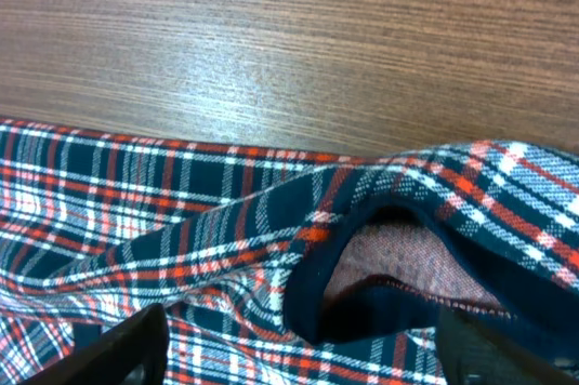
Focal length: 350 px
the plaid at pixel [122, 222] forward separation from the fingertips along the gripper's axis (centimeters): 11.7
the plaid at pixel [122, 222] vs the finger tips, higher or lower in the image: higher
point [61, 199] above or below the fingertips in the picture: above
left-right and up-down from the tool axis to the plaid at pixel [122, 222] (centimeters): left by 11.7 and down by 3.5
